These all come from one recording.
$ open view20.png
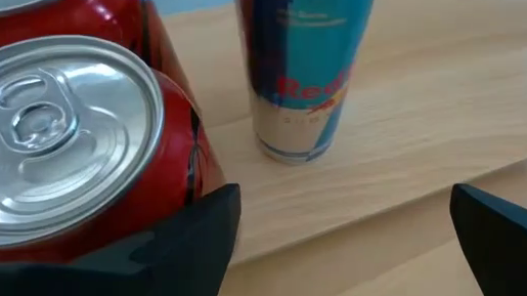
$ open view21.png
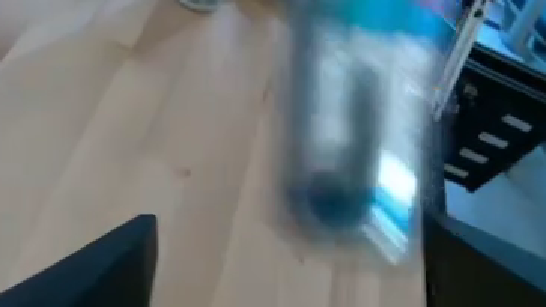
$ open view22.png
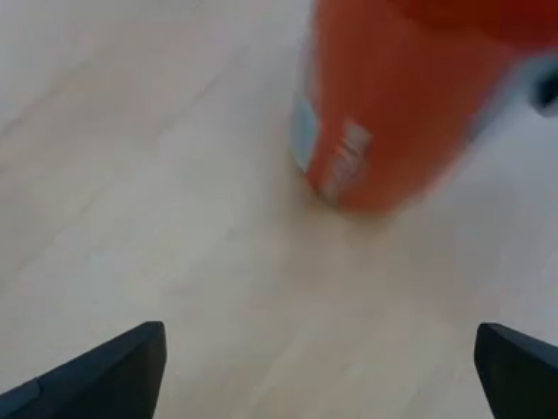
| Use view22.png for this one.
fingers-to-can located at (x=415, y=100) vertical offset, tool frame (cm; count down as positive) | -5.4 |
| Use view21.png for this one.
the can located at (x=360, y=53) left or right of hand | right |
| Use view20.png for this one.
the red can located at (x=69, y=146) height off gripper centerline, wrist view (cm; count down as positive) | -2.8 |
